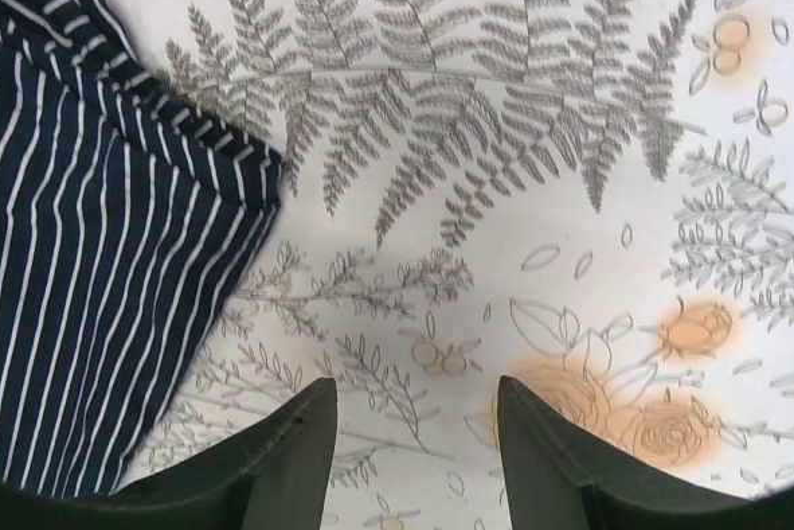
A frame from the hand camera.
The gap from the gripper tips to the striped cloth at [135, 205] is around 10.4 cm.
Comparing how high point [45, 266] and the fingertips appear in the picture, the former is higher.
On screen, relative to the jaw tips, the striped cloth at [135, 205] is higher.
